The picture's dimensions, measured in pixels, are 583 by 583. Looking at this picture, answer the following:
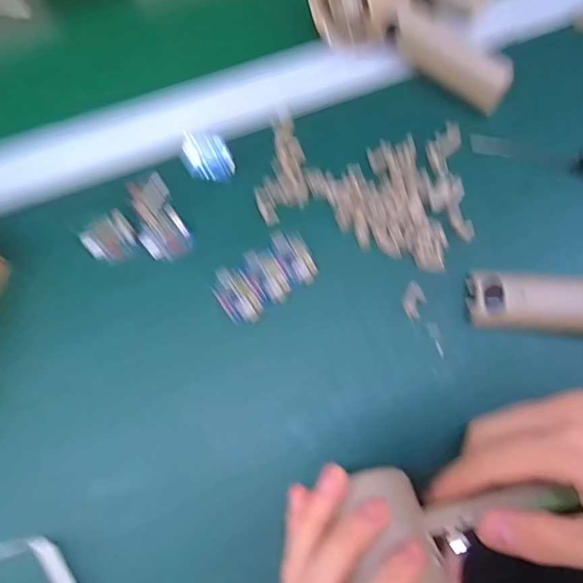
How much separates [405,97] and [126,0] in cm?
134.1

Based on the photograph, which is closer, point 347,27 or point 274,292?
point 274,292

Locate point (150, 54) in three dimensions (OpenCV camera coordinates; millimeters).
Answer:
(-421, -740, 1481)

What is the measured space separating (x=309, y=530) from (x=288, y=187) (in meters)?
0.214

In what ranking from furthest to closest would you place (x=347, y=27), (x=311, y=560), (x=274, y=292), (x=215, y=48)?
(x=215, y=48) > (x=347, y=27) > (x=274, y=292) > (x=311, y=560)

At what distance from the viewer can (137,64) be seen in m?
1.483

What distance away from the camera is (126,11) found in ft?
4.577

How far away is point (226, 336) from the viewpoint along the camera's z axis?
37.4 cm

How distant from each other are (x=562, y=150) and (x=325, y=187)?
17.2 centimetres

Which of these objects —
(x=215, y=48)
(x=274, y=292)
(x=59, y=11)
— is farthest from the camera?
(x=215, y=48)

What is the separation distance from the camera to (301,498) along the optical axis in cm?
23.2

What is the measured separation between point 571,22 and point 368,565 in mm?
411

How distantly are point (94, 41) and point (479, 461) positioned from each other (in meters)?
1.572

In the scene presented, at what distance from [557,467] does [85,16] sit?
159.2cm

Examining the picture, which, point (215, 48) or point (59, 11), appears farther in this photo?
point (215, 48)

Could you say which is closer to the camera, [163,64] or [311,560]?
[311,560]

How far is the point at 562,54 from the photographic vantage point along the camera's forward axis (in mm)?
336

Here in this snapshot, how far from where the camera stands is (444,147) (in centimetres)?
33.4

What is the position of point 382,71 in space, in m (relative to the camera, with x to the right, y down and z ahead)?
(0.073, -0.171, 0.350)

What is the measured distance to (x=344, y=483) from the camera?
0.727 ft

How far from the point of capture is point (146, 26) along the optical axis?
1433 millimetres

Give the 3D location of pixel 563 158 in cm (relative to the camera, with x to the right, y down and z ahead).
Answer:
(19.8, -9.6, 31.1)

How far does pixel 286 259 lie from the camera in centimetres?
31.3
